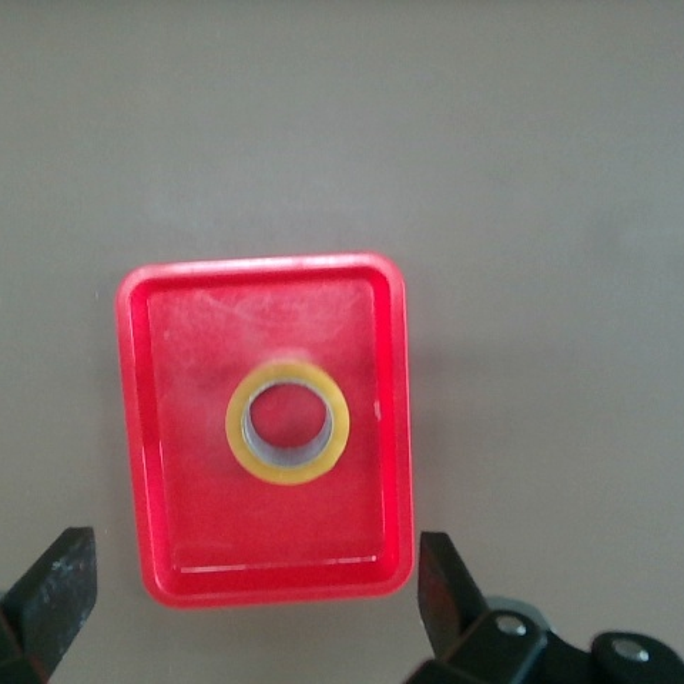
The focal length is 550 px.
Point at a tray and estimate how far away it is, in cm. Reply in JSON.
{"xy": [160, 429], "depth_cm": 54.7}
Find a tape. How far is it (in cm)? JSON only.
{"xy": [287, 423], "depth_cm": 54.9}
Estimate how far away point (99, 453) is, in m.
0.551
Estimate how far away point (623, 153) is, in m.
0.522
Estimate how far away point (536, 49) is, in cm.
51.1
